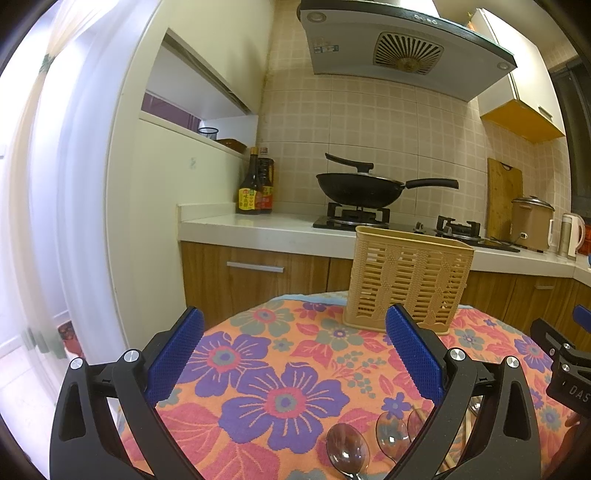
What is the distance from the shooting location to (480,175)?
0.903 meters

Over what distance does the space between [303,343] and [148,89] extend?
1001 millimetres

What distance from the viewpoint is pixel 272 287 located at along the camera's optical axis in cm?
55.8

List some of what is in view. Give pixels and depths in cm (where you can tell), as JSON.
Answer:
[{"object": "white wall column", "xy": [92, 184]}, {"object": "beige slotted utensil basket", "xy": [408, 280], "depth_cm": 28.9}]

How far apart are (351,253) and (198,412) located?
42.6 cm

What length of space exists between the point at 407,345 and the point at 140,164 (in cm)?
53.2

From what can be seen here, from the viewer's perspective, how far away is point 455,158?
92.1 centimetres

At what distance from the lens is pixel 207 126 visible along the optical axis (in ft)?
3.515

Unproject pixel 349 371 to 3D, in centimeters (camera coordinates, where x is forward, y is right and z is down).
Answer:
(23.2, 6.4, 14.8)

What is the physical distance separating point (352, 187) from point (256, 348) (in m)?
0.566

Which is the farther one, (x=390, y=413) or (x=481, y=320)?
(x=481, y=320)

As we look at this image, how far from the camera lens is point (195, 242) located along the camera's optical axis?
21.93 inches

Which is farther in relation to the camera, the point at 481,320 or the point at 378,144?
the point at 378,144

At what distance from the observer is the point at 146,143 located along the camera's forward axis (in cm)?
38.6

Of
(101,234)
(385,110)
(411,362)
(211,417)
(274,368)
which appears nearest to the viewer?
(411,362)

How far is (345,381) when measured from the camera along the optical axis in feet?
0.706

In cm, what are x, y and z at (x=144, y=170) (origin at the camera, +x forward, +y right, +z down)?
(39.9, -33.1, -16.4)

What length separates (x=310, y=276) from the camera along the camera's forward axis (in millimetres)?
535
